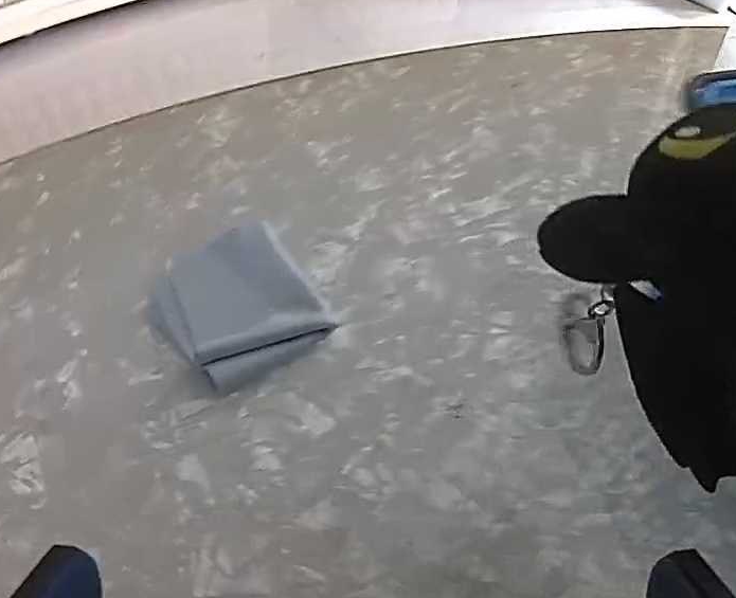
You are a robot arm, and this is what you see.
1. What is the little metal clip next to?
The large black object
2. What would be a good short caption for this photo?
Folded cloth on a marbled surface
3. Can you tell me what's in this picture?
A folded blue-grey cloth lies on a grey marble-patterned surface, with a black object with a metal clip on the right and dark gripper tips at the bottom corners.
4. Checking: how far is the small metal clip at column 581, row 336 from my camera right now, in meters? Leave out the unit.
0.323
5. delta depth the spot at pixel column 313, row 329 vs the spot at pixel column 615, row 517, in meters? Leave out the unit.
0.044
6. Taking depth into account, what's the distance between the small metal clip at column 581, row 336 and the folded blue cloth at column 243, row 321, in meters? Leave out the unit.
0.172
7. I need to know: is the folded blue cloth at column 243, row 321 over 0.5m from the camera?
No
